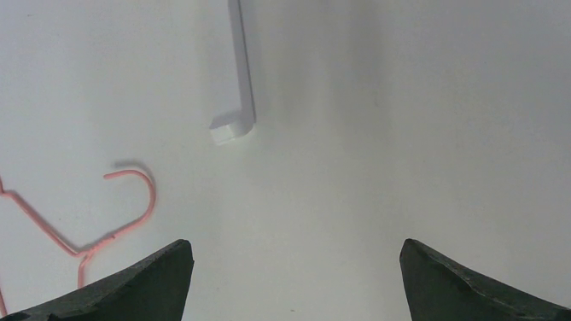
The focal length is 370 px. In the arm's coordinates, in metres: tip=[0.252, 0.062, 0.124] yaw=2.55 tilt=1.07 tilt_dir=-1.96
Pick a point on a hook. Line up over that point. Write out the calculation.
Hook: pixel (87, 252)
Going straight down, the gripper lands at: (355, 251)
Offset right in the image ≈ -0.257 m
Offset up in the image ≈ -0.001 m
Image right, in the arm's axes = (cos(yaw), sin(yaw)) = (cos(2.55), sin(2.55)) = (-0.830, 0.558)
Image up, in the arm's axes = (-sin(yaw), cos(yaw)) = (-0.558, -0.830)
Move = offset right × image right + offset up × image up = -0.257 × (-0.830, 0.558) + (-0.001) × (-0.558, -0.830) = (0.214, -0.143) m
Goal = tip + move = (0.252, 0.062) + (0.214, -0.143) = (0.466, -0.081) m
Length of the move = √(0.214² + (-0.143)²) = 0.257 m
Lined up already (within 0.02 m)? 0.257 ≥ 0.02, so no
